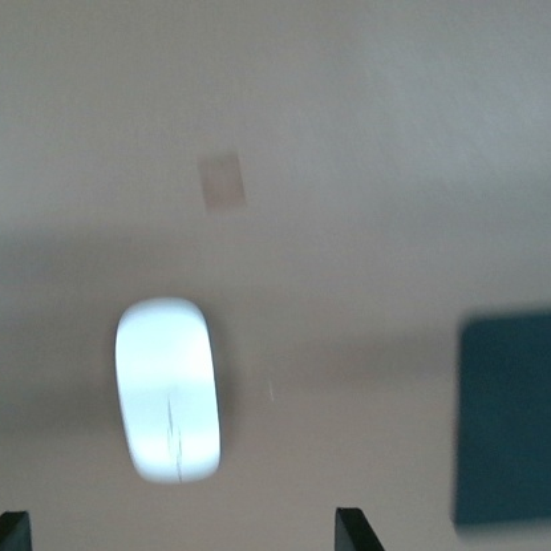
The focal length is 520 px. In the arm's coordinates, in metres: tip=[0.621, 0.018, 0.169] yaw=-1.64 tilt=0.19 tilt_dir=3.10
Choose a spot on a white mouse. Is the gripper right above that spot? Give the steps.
White mouse: at (165, 364)
Spot straight below the gripper: (199, 353)
Gap right in the picture ~ -0.022 m
Gap up in the picture ~ -0.007 m
Picture right, in the arm's axes = (cos(yaw), sin(yaw)) = (cos(-1.64), sin(-1.64)) = (-0.069, -0.998)
Picture up, in the arm's axes = (-sin(yaw), cos(yaw)) = (0.998, -0.069)
Move = gap right * picture right + gap up * picture up = -0.022 * (-0.069, -0.998) + (-0.007) * (0.998, -0.069) = (-0.005, 0.022) m
Target = tip + move = (0.621, 0.018) + (-0.005, 0.022) = (0.616, 0.040) m
Distance to move = sqrt((-0.005)**2 + 0.022**2) = 0.023 m
Lined up (within 0.02 m)? 0.023 >= 0.02, so no
